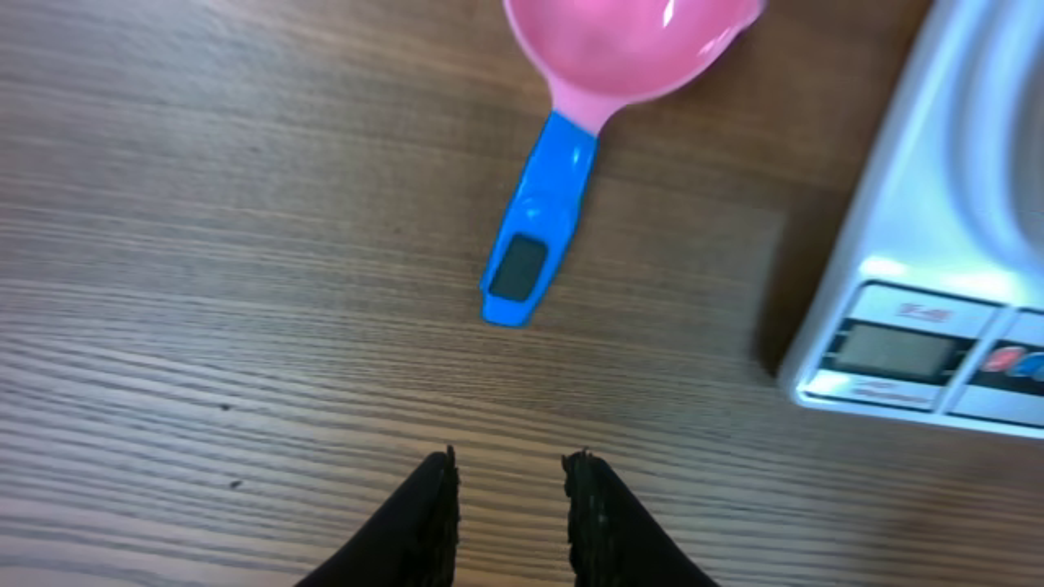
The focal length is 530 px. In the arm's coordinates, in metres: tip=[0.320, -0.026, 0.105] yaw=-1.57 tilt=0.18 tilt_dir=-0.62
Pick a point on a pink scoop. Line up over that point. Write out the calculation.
Pink scoop: at (617, 51)
Where the gripper would land: (492, 299)
Offset right in the image: about 0.040 m
Offset up in the image: about 0.084 m
Image right, in the arm's axes = (cos(yaw), sin(yaw)) = (cos(-1.57), sin(-1.57)) = (0.001, -1.000)
Image up, in the arm's axes = (-sin(yaw), cos(yaw)) = (1.000, 0.001)
Move = offset right * image right + offset up * image up = 0.040 * (0.001, -1.000) + 0.084 * (1.000, 0.001) = (0.084, -0.040) m
New position = tip + move = (0.320, -0.026) + (0.084, -0.040) = (0.404, -0.066) m
Length of the move = sqrt(0.084^2 + (-0.040)^2) = 0.093 m
Lined up before moving (within 0.02 m)? 0.093 >= 0.02, so no
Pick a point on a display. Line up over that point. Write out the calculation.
Display: at (889, 351)
Where the gripper would land: (492, 299)
Offset right in the image: about 0.161 m
Offset up in the image: about -0.025 m
Image right, in the arm's axes = (cos(yaw), sin(yaw)) = (cos(-1.57), sin(-1.57)) = (0.001, -1.000)
Image up, in the arm's axes = (-sin(yaw), cos(yaw)) = (1.000, 0.001)
Move = offset right * image right + offset up * image up = 0.161 * (0.001, -1.000) + (-0.025) * (1.000, 0.001) = (-0.025, -0.161) m
New position = tip + move = (0.320, -0.026) + (-0.025, -0.161) = (0.295, -0.187) m
Length of the move = sqrt((-0.025)^2 + (-0.161)^2) = 0.163 m
Lined up before moving (within 0.02 m)? 0.163 >= 0.02, so no
